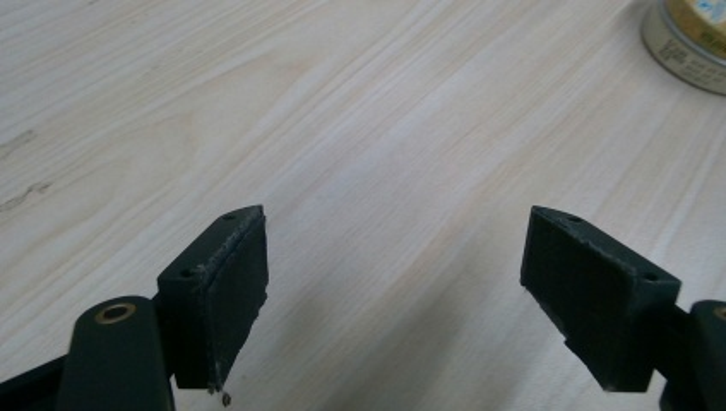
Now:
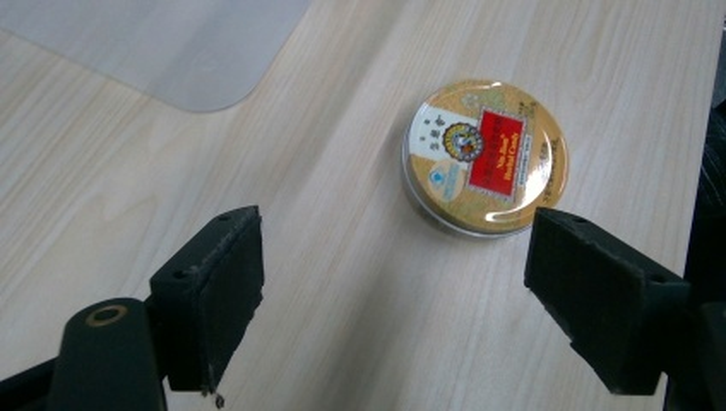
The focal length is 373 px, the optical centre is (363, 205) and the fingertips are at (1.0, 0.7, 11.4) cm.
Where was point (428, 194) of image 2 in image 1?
[695, 14]
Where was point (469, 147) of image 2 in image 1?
out of view
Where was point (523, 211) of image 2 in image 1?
out of view
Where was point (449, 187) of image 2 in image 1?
[716, 13]
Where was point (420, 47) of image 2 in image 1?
out of view
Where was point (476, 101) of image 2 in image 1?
out of view
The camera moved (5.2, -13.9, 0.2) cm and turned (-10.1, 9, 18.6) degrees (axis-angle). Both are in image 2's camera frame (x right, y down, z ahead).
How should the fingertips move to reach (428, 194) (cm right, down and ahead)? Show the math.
In image 1: (695, 14)
Lens distortion: small
With the camera's turn undone = (695, 14) rotated by (10.1, -9, -18.6) degrees = (552, -143)
Disparity in y = -143 - 194 = -337 px
Pixels from centre = -143 - 205 = -348 px
Depth = (focal length × move down - pixels from centre × move ahead) / disparity = (373 × (-13.9) - (-348) × 0.2) / (-337) = (-5184.7 - (-69.6)) / (-337) = -5115.1 / (-337) = 15.2 cm
Right of the camera = (x - centre x) × depth / focal length = (428 - 363) × 15.2 / 373 = 2.6 cm
Down from the camera = (y - centre y) × depth / focal length = (194 - 205) × 15.2 / 373 = -0.4 cm
Offset = (right, down, depth) - fingertips = (2.6, -0.4, 15.2) - (1.0, 0.7, 11.4) = (1.6, -1.1, 3.8) cm
Between the fingers? no
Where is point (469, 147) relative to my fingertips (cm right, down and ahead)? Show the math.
In image 1: out of view, so can't triangulate
Depth by eye ≈ 15.6 cm
Right of the camera = (x - centre x) × depth / focal length = (469 - 363) × 15.6 / 373 = 4.4 cm
Down from the camera = (y - centre y) × depth / focal length = (147 - 205) × 15.6 / 373 = -2.4 cm
Offset = (right, down, depth) - fingertips = (4.4, -2.4, 15.6) - (1.0, 0.7, 11.4) = (3.4, -3.1, 4.2) cm
Between the fingers? no
